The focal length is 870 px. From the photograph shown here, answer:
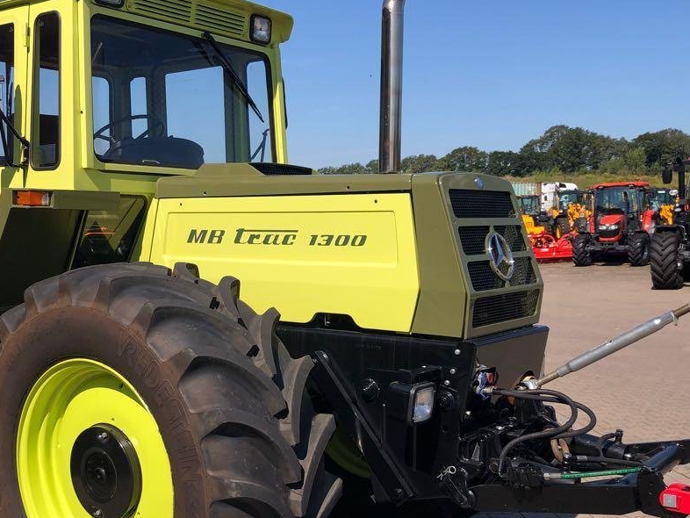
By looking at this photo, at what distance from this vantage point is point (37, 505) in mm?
3299

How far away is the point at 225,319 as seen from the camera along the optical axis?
298 cm

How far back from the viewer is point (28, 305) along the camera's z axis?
3243mm

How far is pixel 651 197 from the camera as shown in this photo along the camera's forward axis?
29.0 meters

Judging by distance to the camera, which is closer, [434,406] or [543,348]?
[434,406]

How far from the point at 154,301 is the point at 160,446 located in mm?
542

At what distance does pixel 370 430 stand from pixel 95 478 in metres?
1.07

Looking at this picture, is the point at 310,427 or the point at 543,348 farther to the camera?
the point at 543,348

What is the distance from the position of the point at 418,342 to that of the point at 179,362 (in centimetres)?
101

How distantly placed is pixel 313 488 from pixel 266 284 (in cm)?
103

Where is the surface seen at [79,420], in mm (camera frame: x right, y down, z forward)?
(-1023, 620, 3276)

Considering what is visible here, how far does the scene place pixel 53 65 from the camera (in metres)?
3.87

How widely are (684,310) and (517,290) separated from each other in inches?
25.9

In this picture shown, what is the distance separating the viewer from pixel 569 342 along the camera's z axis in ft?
38.8

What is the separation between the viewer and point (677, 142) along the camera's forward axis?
77.3 m

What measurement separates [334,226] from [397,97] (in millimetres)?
1413

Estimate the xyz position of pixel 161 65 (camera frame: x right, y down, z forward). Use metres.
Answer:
(-0.90, -0.94, 4.23)

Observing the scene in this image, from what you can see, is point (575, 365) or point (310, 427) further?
point (575, 365)

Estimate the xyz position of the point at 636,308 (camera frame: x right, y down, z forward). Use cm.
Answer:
(510, 88, 1576)

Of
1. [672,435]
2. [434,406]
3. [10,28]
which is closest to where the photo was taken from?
[434,406]

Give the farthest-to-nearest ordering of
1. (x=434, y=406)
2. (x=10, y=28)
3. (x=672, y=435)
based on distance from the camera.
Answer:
1. (x=672, y=435)
2. (x=10, y=28)
3. (x=434, y=406)

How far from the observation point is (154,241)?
3954 millimetres

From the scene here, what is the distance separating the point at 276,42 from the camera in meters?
4.84
